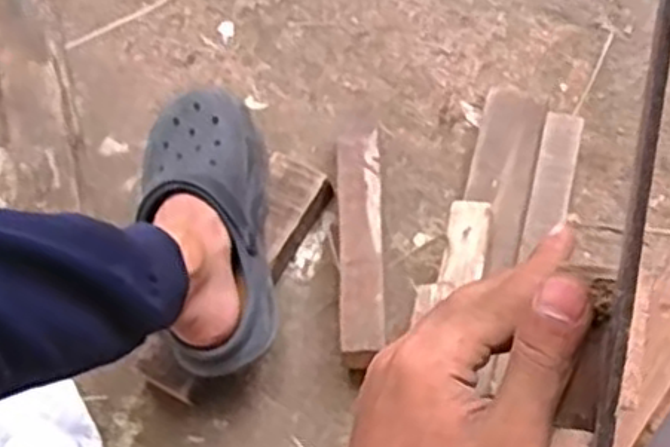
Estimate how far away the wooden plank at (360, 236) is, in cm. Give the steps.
Edge pixels: (357, 130), (363, 371)
True size ≈ 22.6 cm
Size in the image = √((363 - 357)² + (371 - 130)²) = 241 px
Focal length ≈ 910 px
Distance = focal length · true size / size in the image = 910 · 22.6 / 241 = 85.3 cm
